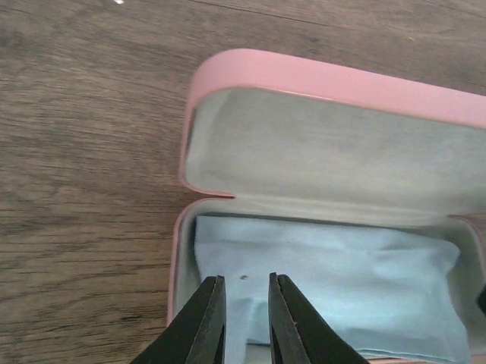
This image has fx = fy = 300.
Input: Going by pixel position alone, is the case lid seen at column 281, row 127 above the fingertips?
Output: Yes.
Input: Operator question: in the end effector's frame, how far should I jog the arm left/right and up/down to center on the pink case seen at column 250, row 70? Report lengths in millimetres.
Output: Right: 1 mm and up: 66 mm.
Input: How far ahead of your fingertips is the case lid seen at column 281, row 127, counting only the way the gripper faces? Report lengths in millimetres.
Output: 24 mm.
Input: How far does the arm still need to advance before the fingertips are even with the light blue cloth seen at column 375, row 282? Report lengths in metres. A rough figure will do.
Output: 0.04 m.
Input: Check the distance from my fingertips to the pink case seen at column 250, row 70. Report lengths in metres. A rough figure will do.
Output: 0.07 m.
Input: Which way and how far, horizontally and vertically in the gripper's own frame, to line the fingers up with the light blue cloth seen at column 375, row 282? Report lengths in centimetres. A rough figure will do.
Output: Right: 6 cm and down: 3 cm.
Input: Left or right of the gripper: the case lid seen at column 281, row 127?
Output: Right.
